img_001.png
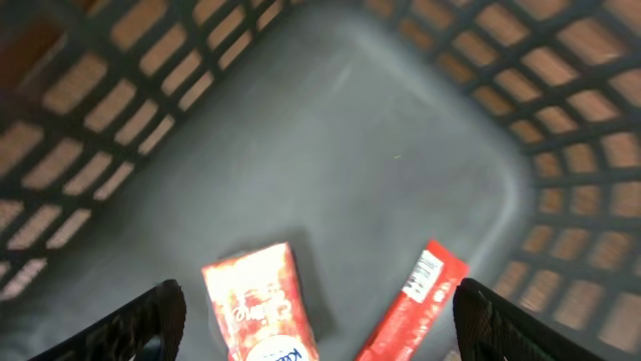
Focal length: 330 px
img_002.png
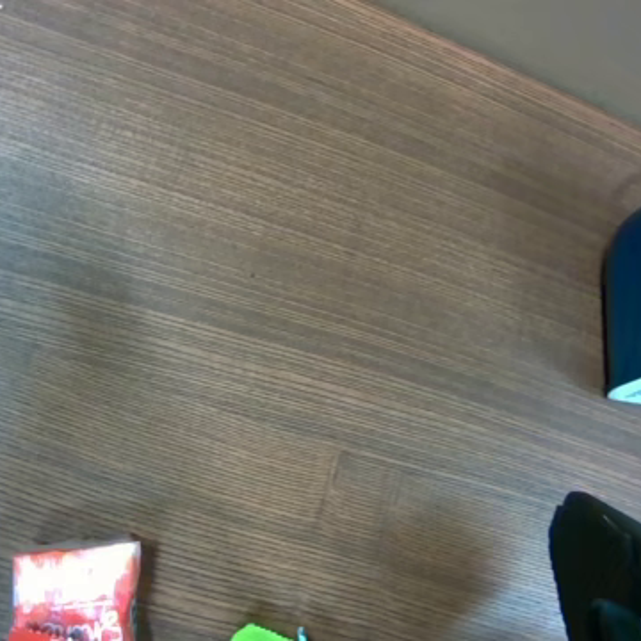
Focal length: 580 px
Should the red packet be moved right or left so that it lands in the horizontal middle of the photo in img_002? Right
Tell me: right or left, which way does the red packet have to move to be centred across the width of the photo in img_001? Left
